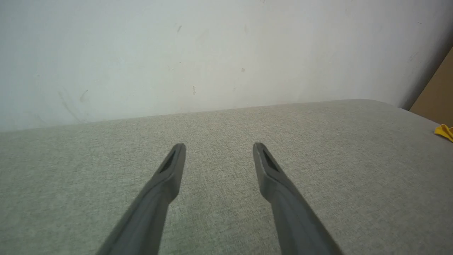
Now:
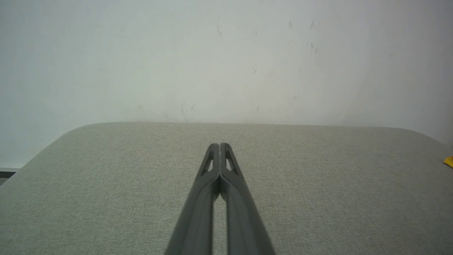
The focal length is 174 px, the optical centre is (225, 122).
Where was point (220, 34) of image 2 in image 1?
out of view
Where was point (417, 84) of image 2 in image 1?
[365, 51]
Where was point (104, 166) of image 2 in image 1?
out of view
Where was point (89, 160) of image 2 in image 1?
out of view
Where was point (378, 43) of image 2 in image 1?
out of view
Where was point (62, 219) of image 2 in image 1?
out of view
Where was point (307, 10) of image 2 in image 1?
out of view
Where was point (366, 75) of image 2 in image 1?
[316, 43]
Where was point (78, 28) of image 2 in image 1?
out of view
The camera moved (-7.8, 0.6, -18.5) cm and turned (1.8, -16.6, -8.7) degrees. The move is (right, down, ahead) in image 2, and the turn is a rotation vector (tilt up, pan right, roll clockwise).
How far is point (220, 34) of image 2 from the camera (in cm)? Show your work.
Same point in image 1: out of view, so can't triangulate
Depth by eye ~ 48.4 cm
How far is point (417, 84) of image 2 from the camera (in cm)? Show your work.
Same point in image 1: (365, 51)
Lens distortion: too large to triangulate
Depth by eye ~ 54.1 cm
